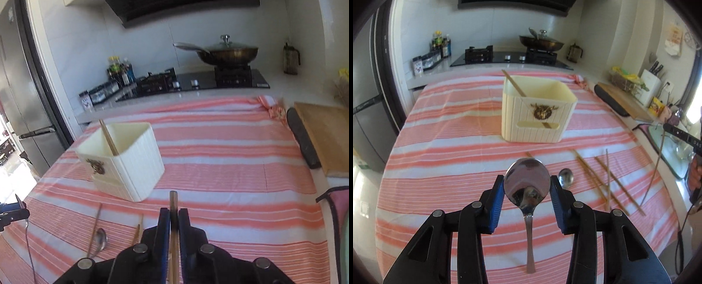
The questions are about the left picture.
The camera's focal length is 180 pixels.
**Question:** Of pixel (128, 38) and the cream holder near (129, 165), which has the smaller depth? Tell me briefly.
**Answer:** It's the cream holder near (129, 165).

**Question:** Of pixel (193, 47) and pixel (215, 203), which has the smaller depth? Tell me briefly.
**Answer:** It's pixel (215, 203).

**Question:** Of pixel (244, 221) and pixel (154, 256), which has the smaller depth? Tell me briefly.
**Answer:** It's pixel (154, 256).

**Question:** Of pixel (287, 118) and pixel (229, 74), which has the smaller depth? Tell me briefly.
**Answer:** It's pixel (287, 118).

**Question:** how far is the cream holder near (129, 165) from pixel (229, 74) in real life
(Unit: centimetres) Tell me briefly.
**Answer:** Approximately 69.7 cm.

